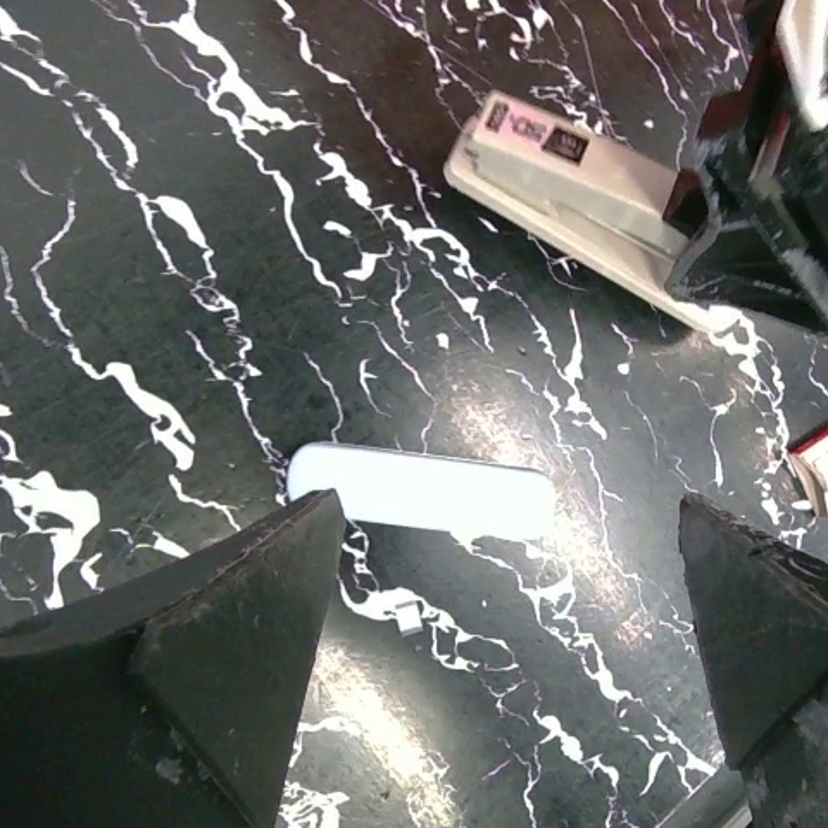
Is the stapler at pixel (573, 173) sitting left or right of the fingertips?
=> right
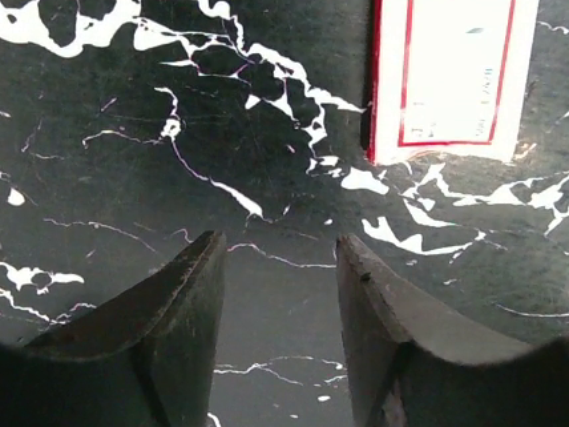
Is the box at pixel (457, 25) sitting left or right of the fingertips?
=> right
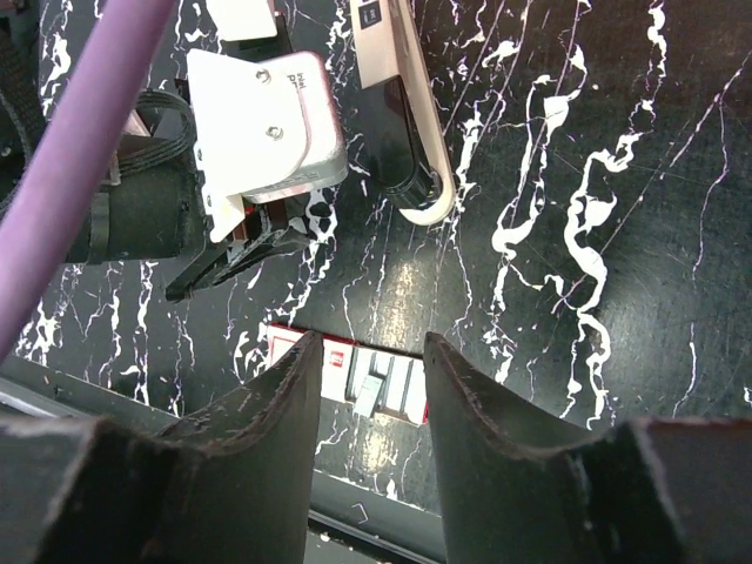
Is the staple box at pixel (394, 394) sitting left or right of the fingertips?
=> right
